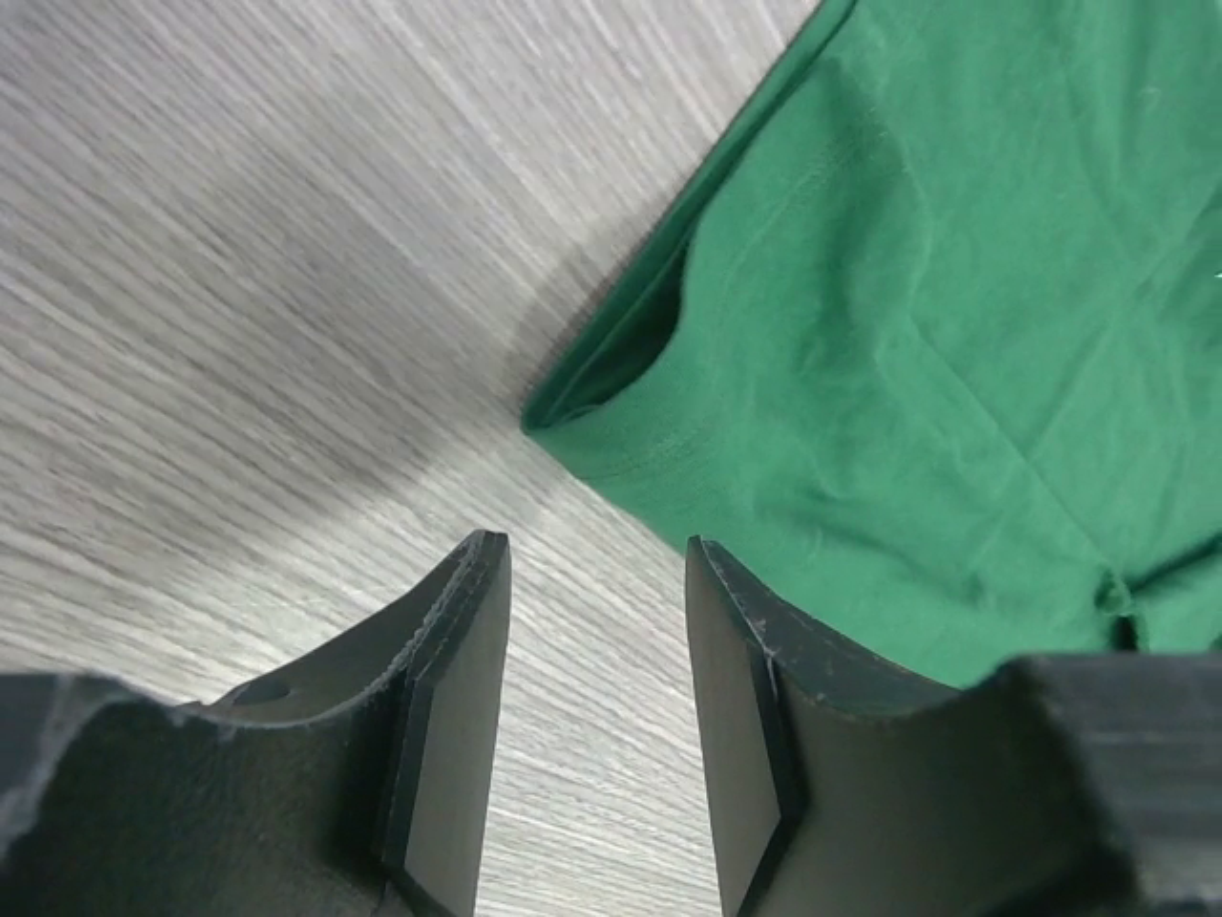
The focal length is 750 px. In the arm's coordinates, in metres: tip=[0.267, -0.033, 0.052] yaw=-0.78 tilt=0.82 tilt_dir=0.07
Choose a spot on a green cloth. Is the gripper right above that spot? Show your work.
Green cloth: at (902, 362)
Going straight down, the gripper lands at: (502, 499)
Error right in the picture ≈ 0.149 m
Error up in the picture ≈ 0.020 m
Picture right, in the arm's axes = (cos(yaw), sin(yaw)) = (cos(-0.78), sin(-0.78)) = (0.711, -0.703)
Picture up, in the arm's axes = (-sin(yaw), cos(yaw)) = (0.703, 0.711)
Move = error right × picture right + error up × picture up = 0.149 × (0.711, -0.703) + 0.020 × (0.703, 0.711) = (0.120, -0.091) m
New position = tip + move = (0.267, -0.033) + (0.120, -0.091) = (0.387, -0.124) m
Length of the move = √(0.120² + (-0.091)²) = 0.151 m
Lined up (within 0.02 m)? 0.151 ≥ 0.02, so no
